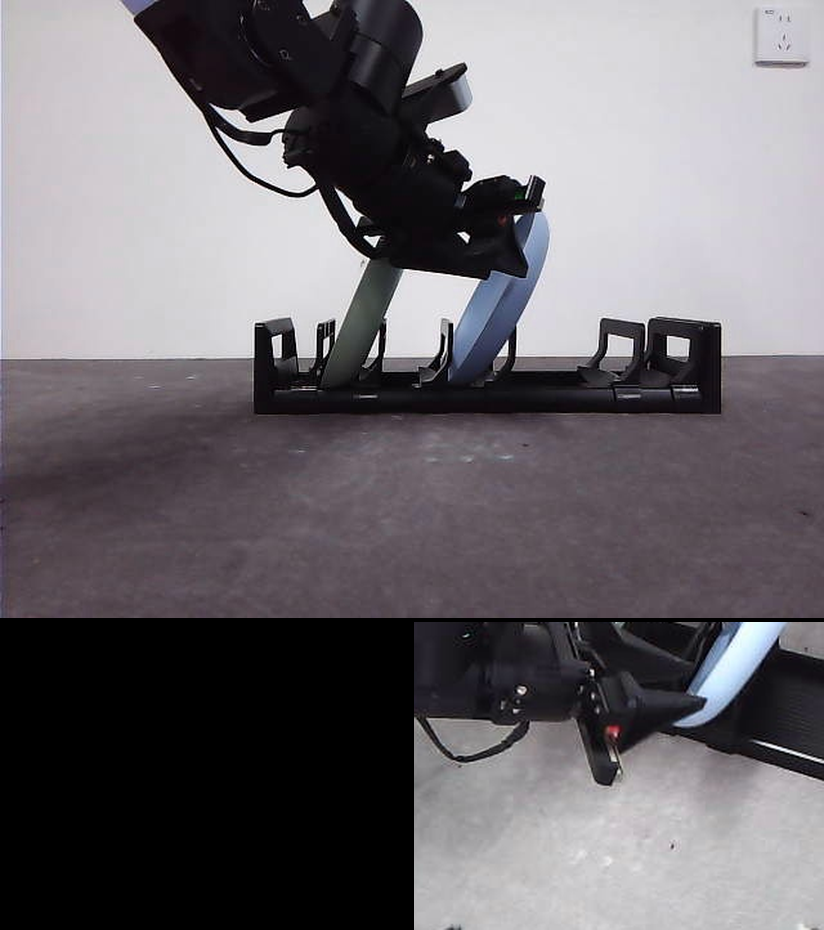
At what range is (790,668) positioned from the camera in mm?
613

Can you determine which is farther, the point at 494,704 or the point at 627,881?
the point at 627,881

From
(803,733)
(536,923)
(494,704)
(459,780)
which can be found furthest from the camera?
(459,780)

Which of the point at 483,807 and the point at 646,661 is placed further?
the point at 483,807

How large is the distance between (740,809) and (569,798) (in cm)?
14.7

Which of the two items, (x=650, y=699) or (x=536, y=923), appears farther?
(x=536, y=923)

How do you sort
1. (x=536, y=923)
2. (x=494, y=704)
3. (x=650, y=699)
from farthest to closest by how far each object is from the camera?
(x=536, y=923)
(x=650, y=699)
(x=494, y=704)

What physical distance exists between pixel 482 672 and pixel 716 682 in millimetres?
167

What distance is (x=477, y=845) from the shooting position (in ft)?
1.886

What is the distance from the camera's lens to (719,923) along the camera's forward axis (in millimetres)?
504

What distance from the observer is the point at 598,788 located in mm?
589

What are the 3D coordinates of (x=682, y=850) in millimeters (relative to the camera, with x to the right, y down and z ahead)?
(51, 61, 542)

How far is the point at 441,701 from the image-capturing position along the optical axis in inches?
15.52

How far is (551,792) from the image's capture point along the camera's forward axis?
1.948 feet

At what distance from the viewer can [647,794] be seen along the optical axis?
0.578 metres

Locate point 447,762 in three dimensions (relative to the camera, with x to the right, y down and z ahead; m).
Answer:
(-0.157, -0.012, 0.629)

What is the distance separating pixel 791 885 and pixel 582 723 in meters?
0.210

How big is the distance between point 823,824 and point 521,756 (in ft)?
0.891

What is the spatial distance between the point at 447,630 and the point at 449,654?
1.7 centimetres

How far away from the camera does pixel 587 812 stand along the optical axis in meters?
0.577

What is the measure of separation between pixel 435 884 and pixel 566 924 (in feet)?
0.391

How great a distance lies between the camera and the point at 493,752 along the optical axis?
0.592 m

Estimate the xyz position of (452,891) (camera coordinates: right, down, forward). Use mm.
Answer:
(-136, 95, 555)
